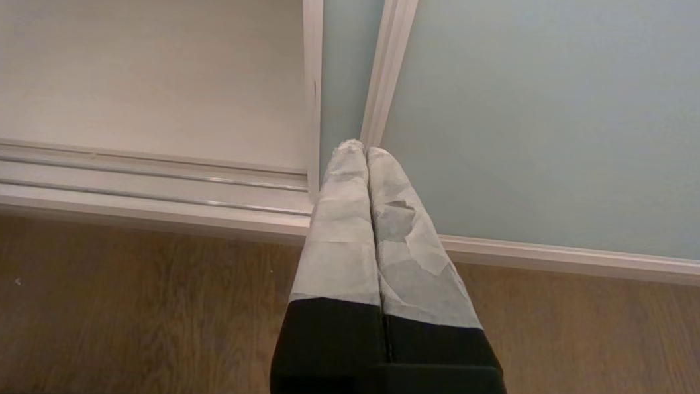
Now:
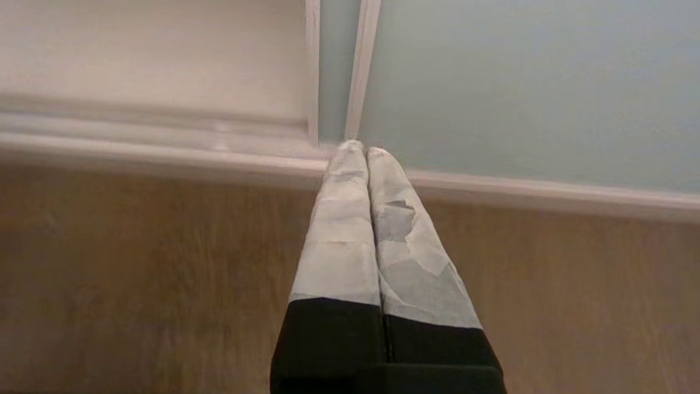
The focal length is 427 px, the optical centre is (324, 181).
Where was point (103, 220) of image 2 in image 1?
[76, 280]
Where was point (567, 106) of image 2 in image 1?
[616, 184]
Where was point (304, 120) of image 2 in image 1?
[304, 171]
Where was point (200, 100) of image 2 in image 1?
[187, 146]
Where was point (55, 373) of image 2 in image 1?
out of view
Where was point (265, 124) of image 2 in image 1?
[259, 175]
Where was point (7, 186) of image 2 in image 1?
out of view
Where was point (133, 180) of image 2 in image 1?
[111, 233]
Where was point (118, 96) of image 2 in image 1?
[95, 139]
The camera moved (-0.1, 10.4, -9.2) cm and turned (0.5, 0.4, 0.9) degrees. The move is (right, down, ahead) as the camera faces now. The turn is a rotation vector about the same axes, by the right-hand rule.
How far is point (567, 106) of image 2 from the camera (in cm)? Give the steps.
Match in image 1: (616, 184)
Lens distortion: small
With the camera's turn undone = (616, 184) rotated by (-0.5, -0.4, -0.9) degrees = (612, 183)
Parallax in y = 183 - 106 = 77 px
Pixels from centre = 183 - 181 = 2 px
Depth = (focal length * move down - pixels from centre * move ahead) / parallax = (427 * 10.4 - 2 * (-9.2)) / 77 = (4440.8 - (-18.4)) / 77 = 4459.2 / 77 = 57.9 cm
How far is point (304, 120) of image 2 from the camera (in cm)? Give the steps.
Match in image 1: (304, 171)
Lens distortion: small
With the camera's turn undone = (304, 171) rotated by (-0.5, -0.4, -0.9) degrees = (301, 175)
Parallax in y = 175 - 120 = 55 px
Pixels from centre = 175 - 181 = -6 px
Depth = (focal length * move down - pixels from centre * move ahead) / parallax = (427 * 10.4 - (-6) * (-9.2)) / 55 = (4440.8 - 55.2) / 55 = 4385.6 / 55 = 79.7 cm
